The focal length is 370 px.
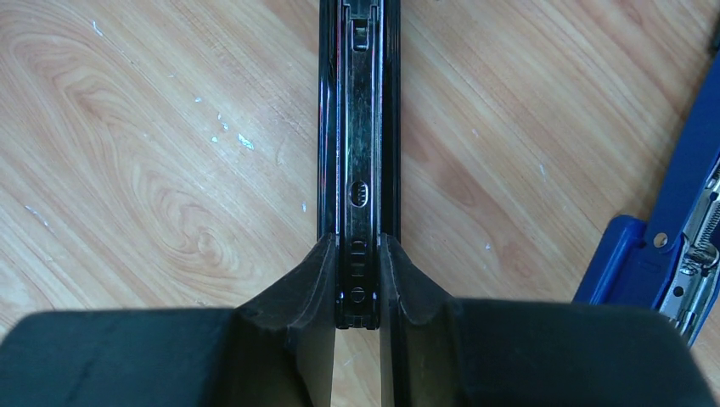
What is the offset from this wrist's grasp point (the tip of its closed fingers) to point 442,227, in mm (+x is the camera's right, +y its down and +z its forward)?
(44, -7, 11)

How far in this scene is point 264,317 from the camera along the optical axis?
0.070 meters

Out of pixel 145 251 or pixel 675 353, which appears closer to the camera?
pixel 675 353

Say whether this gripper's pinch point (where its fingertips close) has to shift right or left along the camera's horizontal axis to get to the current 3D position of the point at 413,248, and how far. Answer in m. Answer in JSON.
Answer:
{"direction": "right", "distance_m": 0.031}

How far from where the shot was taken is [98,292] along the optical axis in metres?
0.168

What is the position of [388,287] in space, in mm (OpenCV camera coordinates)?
(9, 23, 100)

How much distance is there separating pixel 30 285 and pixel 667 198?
0.910 feet

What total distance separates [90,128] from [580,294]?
0.228 metres

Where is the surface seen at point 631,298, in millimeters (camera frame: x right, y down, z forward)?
(108, 38, 141)

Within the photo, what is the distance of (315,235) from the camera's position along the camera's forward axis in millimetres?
162

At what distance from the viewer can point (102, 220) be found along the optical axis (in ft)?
0.537

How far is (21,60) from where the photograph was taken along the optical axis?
15.7 cm

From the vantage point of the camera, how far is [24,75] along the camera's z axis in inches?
6.20

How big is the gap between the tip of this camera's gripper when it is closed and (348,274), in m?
0.021

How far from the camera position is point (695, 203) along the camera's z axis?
13.1cm

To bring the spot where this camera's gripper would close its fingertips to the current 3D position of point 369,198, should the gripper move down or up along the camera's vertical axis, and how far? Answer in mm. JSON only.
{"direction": "up", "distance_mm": 19}

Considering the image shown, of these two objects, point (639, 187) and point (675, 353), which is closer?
point (675, 353)

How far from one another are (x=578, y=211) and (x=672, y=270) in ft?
0.125

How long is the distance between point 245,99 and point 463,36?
0.312 feet

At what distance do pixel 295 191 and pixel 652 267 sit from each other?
0.144 m

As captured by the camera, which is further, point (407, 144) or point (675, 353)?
point (407, 144)

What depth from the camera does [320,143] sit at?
137 millimetres

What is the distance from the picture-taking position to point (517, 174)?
156 millimetres

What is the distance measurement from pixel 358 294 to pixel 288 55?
0.335 feet

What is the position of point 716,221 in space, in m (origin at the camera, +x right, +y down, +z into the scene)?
(0.131, 0.007, 0.132)
